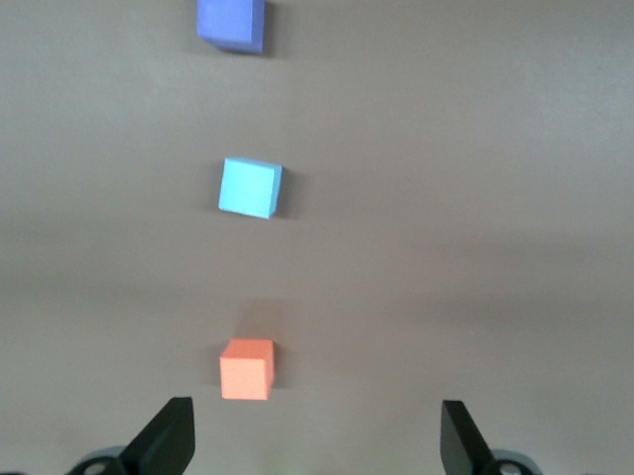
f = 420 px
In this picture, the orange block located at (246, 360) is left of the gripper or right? left
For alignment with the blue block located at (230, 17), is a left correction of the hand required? Yes.
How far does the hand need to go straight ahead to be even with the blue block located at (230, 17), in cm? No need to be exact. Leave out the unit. 32
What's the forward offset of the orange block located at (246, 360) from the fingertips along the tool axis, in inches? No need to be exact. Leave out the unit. 15
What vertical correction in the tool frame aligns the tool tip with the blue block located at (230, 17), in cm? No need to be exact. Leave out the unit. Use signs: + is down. -28
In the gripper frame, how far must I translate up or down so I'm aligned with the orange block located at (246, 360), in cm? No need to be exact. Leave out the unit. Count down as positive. 13
